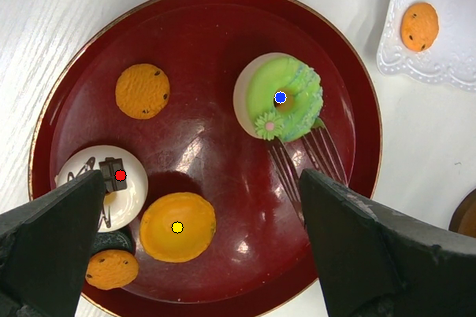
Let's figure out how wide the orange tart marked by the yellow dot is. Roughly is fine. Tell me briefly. Best guess: 6 cm.
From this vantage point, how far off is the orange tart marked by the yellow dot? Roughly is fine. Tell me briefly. 27 cm.
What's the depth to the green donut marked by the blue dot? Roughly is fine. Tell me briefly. About 26 cm.
